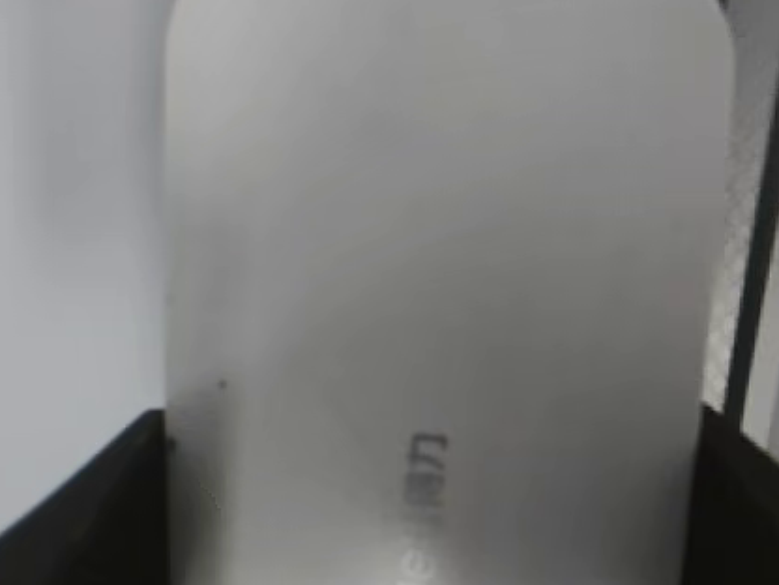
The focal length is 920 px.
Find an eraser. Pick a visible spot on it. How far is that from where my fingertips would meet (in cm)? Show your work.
Where the fingertips would meet: at (420, 466), depth: about 12.1 cm
Eraser: at (435, 272), depth: about 9.8 cm
Forward = object depth - fingertip depth = 9.8 - 12.1 = -2.3 cm
Right of the fingertips: about 0.2 cm
Down from the fingertips: about -2.5 cm
Total distance = sqrt(forward^2 + right^2 + down^2) = sqrt((-2.3)^2 + 0.2^2 + (-2.5)^2) = 3.4 cm
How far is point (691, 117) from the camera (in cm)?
9.6
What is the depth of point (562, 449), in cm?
10.1
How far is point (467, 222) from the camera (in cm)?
9.7
